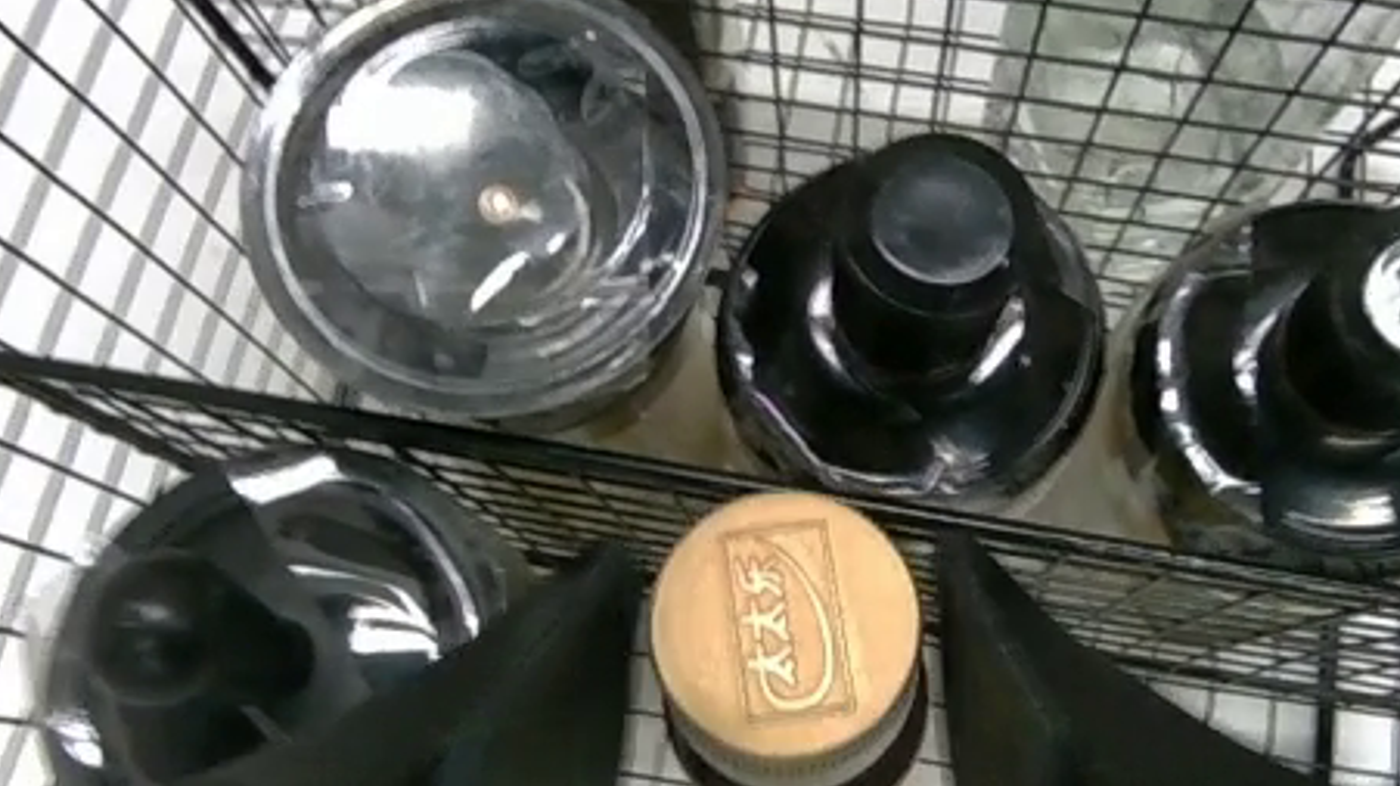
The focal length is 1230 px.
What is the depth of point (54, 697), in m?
0.154
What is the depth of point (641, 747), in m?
0.295
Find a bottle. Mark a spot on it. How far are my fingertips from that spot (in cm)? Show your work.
Where the fingertips would meet: pixel (785, 562), depth ≈ 14.9 cm
Bottle: pixel (907, 309), depth ≈ 14.7 cm
Forward = object depth − fingertip depth = 14.7 − 14.9 = -0.2 cm
Right of the fingertips ≈ 1.5 cm
Down from the fingertips ≈ -3.0 cm
Straight-line distance = √(forward² + right² + down²) = √((-0.2)² + 1.5² + (-3.0)²) = 3.4 cm
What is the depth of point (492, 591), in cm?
16.3
